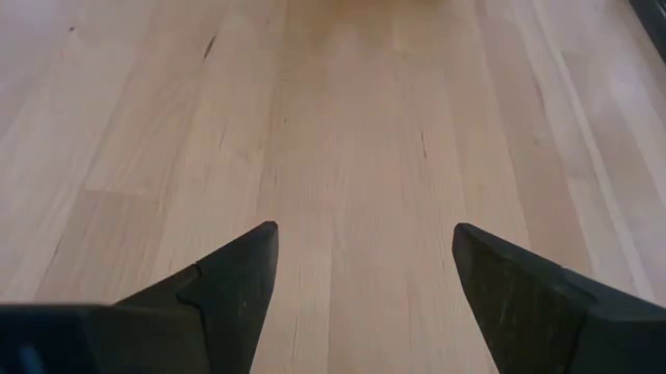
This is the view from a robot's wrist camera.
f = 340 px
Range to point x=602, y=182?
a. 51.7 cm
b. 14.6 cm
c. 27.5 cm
c. 27.5 cm
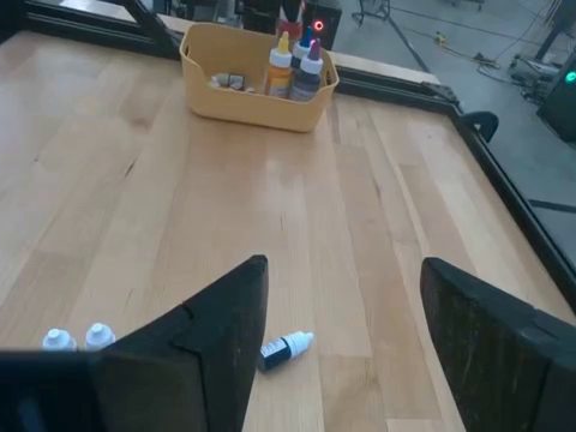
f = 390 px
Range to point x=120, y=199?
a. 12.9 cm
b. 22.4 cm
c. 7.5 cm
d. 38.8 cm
d. 38.8 cm
